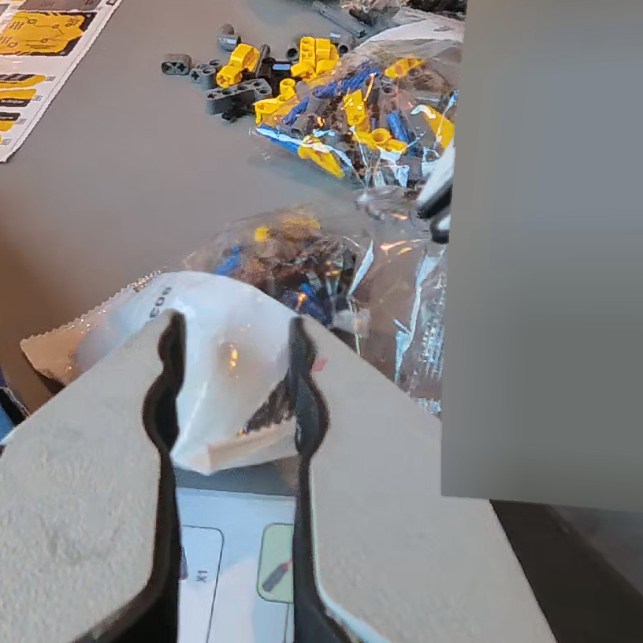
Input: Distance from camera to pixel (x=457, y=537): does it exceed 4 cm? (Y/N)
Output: Y
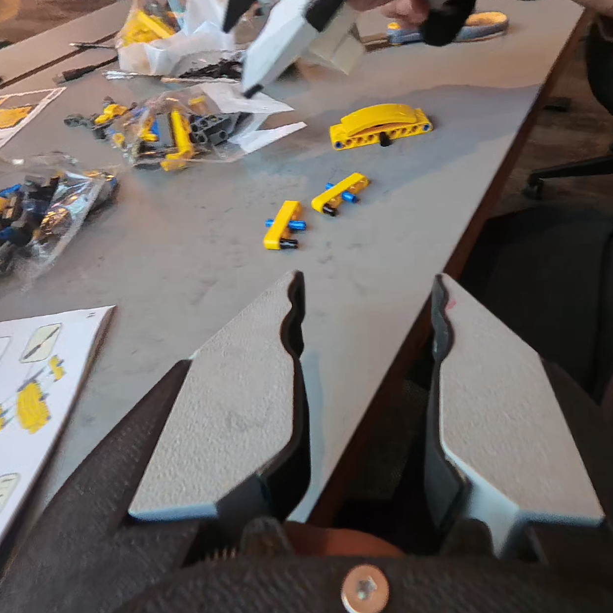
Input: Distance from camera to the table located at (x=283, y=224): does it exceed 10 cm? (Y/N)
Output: Y
